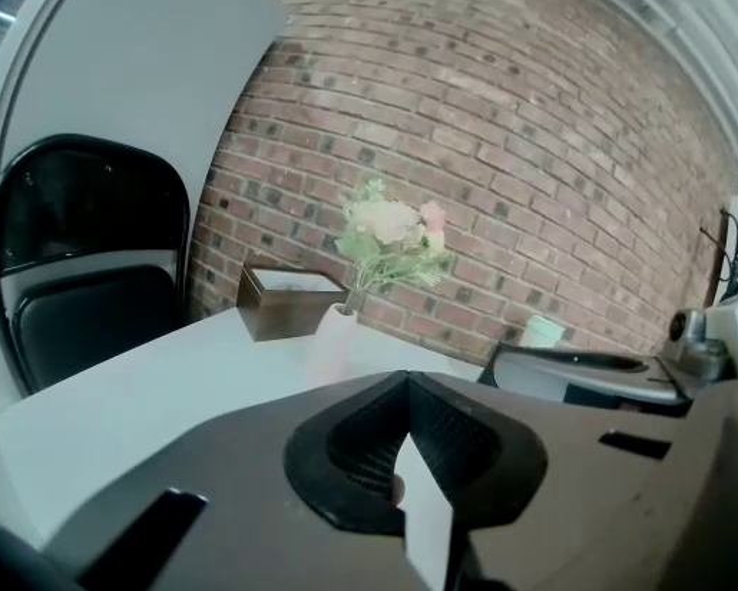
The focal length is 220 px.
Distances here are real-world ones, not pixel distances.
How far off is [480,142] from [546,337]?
0.49m

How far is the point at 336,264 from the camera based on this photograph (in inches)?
21.03

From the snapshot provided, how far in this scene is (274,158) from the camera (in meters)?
0.49

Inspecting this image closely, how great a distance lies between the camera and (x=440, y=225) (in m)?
0.27

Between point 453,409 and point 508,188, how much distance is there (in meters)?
0.54

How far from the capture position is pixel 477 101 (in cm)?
36.5

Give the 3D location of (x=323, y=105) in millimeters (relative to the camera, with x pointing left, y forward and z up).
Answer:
(135, 434, 478)

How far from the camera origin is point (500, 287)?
1.572 feet

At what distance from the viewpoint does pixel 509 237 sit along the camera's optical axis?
44.4 cm

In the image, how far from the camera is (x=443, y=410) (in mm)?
77

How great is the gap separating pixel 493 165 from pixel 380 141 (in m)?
0.28

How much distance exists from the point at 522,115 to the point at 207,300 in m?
1.06

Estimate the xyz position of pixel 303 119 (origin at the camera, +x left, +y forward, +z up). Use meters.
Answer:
(0.186, 0.452, 0.445)

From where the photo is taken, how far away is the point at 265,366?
12.41 inches

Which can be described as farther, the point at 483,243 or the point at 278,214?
the point at 278,214

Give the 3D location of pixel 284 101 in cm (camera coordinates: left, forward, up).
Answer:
(25.1, 44.5, 51.5)

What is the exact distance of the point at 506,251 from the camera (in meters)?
0.45

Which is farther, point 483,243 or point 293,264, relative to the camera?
point 293,264

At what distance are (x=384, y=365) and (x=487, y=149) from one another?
546mm

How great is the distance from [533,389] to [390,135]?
1.807 feet

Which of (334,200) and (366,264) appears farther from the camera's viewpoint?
(334,200)
